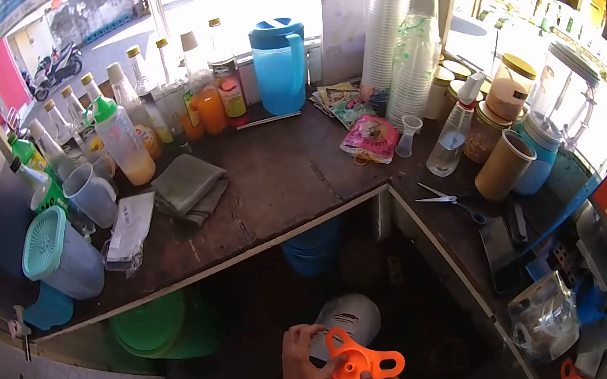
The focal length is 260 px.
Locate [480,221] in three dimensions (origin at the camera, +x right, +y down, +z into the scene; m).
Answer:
(0.334, 0.060, 0.406)

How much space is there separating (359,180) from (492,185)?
0.282 m

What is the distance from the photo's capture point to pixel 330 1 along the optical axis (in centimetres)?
50.0

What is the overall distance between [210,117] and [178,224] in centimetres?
28.0

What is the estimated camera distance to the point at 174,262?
16.47 inches

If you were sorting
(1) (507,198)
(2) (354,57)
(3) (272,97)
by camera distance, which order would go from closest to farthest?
(1) (507,198) < (3) (272,97) < (2) (354,57)

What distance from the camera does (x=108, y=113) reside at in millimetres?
398

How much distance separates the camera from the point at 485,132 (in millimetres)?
515

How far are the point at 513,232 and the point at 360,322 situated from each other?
0.367 meters

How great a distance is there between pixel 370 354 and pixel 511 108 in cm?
55.6

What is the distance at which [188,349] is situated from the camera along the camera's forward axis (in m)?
0.777

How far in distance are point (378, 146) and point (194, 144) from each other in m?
0.449

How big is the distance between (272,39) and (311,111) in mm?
219

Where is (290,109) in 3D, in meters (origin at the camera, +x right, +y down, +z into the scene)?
(-0.033, -0.201, 0.629)

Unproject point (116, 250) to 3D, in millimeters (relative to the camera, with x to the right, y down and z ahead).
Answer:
(-388, 126, 422)

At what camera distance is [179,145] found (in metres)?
0.592

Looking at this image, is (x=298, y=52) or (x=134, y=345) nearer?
(x=298, y=52)

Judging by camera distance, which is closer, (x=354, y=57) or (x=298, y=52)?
(x=298, y=52)

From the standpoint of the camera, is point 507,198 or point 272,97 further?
point 272,97

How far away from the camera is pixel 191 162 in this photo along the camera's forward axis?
0.527 m

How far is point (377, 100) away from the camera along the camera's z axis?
1.966 ft

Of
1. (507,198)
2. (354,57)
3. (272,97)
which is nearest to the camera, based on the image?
(507,198)

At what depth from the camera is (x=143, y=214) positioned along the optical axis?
490 millimetres
